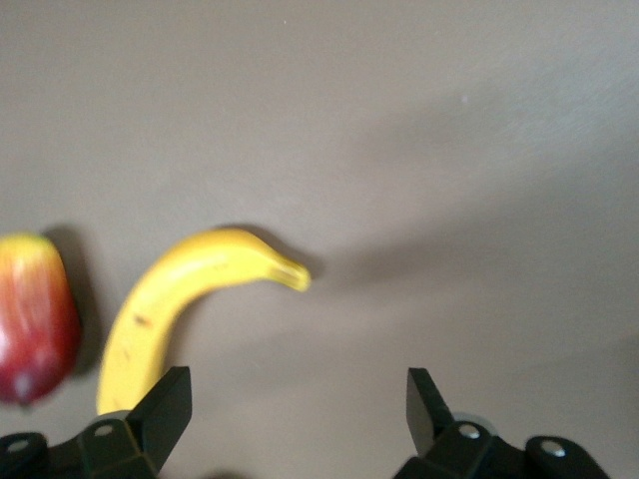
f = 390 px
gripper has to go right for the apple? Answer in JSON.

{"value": false}

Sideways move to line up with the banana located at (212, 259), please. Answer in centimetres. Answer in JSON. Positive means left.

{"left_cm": 6}

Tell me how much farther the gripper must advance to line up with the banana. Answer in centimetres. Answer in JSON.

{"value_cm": 8}

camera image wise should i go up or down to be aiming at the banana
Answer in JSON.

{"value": "up"}

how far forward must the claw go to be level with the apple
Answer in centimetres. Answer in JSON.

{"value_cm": 9}

